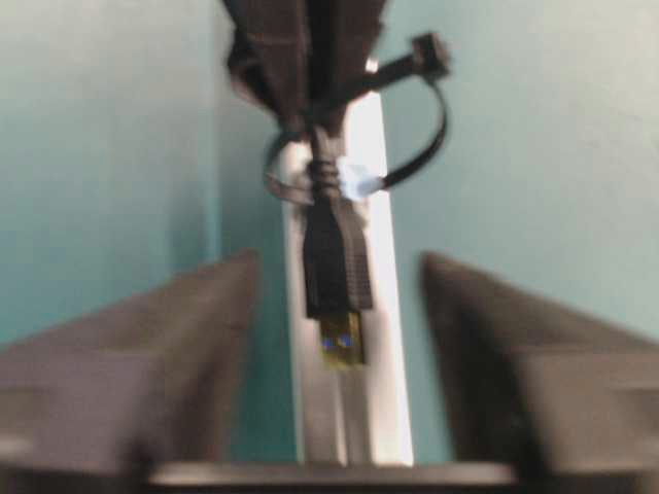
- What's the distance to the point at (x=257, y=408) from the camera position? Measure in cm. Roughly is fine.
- In this image, the depth of the point at (x=257, y=408) is roughly 20 cm.
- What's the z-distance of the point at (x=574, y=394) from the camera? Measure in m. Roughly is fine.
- The estimated depth of the point at (x=574, y=394) from the camera is 0.07 m.
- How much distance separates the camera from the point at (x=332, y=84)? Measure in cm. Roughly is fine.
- The point at (x=332, y=84) lies at roughly 15 cm from the camera.
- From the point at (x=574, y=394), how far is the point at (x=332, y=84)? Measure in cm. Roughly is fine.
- From the point at (x=574, y=394) to the point at (x=332, y=84) it is 10 cm.
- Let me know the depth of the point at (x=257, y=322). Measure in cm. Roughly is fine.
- Measured from the camera, the point at (x=257, y=322) is 21 cm away.
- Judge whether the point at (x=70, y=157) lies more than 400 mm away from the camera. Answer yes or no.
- No.
